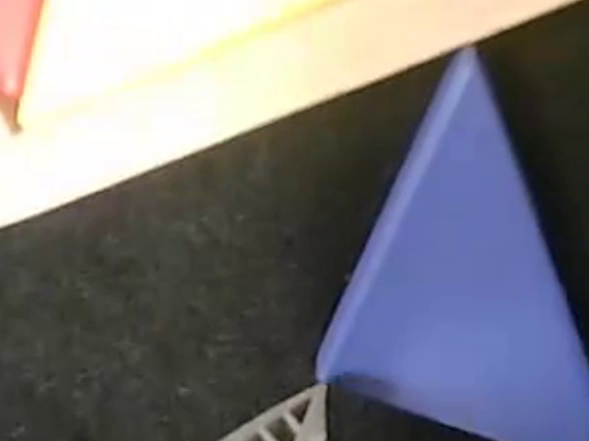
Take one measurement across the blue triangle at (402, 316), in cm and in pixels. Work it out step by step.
Physical span: about 3.3 cm
Endpoints: (321, 345), (552, 263)
Apparent span = sqrt((552 - 321)^2 + (345 - 263)^2) = 245 px
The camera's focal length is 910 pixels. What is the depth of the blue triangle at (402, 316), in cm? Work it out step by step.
Depth = focal length * physical span / apparent span = 910 * 3.3 / 245 = 12.3 cm
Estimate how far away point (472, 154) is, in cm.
11.2
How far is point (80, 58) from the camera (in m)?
0.106
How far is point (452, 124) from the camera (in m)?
0.110
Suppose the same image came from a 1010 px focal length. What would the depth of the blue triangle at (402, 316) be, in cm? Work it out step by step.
Depth = focal length * physical span / apparent span = 1010 * 3.3 / 245 = 13.6 cm
